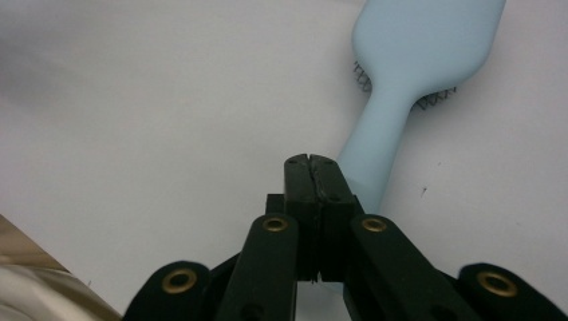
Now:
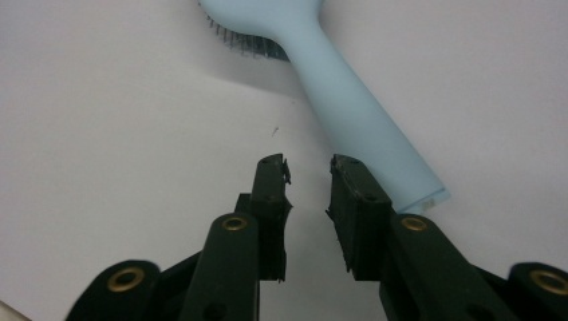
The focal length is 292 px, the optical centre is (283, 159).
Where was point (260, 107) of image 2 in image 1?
[404, 164]
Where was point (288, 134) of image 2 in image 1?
[437, 196]
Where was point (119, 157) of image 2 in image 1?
[260, 197]
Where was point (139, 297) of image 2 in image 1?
on the gripper
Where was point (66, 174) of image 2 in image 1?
[205, 208]
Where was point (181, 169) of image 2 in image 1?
hidden
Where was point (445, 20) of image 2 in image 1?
out of view
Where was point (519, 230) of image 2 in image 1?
out of view
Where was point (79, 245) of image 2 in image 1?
hidden
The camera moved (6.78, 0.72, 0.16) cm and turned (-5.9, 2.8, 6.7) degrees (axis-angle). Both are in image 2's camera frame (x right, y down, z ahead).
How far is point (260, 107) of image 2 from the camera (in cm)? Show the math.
In image 1: (404, 164)
Lens distortion: small
Without the rotation = (404, 164) rotated by (5.9, -2.8, -6.7) degrees = (386, 121)
Disparity in x = 386 - 260 = 126 px
Pixels from centre = 386 - 283 = 103 px
Depth = (focal length × move right - pixels from centre × move ahead) / disparity = (292 × 6.78 - 103 × 0.16) / 126 = (1979.76 - 16.48) / 126 = 1963.28 / 126 = 15.6 cm
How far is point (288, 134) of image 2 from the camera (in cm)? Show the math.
In image 1: (437, 196)
Lens distortion: small
Without the rotation = (437, 196) rotated by (5.9, -2.8, -6.7) degrees = (420, 148)
Disparity in x = 420 - 288 = 132 px
Pixels from centre = 420 - 283 = 137 px
Depth = (focal length × move right - pixels from centre × move ahead) / disparity = (292 × 6.78 - 137 × 0.16) / 132 = (1979.76 - 21.92) / 132 = 1957.84 / 132 = 14.8 cm
